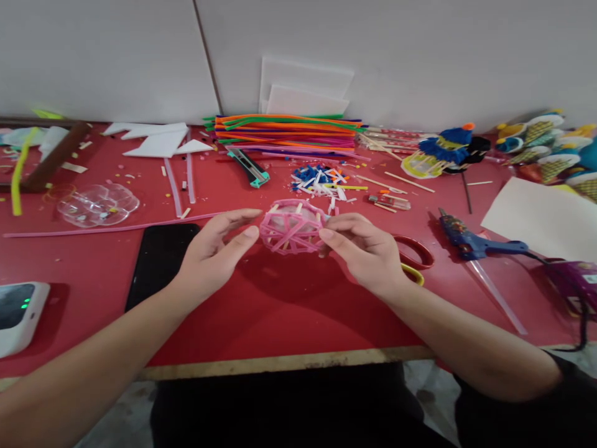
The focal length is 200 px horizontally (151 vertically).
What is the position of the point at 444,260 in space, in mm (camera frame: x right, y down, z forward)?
(236, 80, 336)

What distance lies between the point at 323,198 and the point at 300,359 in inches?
12.21

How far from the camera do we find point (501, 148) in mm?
505

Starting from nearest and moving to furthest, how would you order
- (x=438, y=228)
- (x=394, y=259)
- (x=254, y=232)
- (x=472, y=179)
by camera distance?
(x=254, y=232) < (x=394, y=259) < (x=438, y=228) < (x=472, y=179)

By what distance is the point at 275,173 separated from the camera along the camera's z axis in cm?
38.4

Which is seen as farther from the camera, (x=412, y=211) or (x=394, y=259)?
(x=412, y=211)

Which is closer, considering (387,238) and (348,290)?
(387,238)

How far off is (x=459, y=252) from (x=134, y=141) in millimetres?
664

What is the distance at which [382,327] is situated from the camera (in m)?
0.264

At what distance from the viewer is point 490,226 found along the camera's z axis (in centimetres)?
38.8

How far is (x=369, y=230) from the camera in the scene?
216 mm

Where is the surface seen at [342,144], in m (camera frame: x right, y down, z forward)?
(0.096, -0.236, 0.453)

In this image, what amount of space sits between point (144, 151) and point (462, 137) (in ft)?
1.882

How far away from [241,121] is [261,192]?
208mm

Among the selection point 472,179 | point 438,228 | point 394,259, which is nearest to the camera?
point 394,259

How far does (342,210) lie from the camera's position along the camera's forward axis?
1.166 ft

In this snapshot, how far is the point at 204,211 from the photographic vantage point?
12.30 inches

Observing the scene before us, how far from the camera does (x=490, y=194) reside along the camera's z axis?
1.459 feet

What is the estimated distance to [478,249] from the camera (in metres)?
0.327

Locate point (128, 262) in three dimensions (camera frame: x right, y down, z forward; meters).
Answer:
(-0.238, 0.071, 0.254)

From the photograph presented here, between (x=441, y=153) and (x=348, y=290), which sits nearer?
(x=348, y=290)

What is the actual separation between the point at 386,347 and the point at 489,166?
22.11 inches

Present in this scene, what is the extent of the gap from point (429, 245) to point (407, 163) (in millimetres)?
242
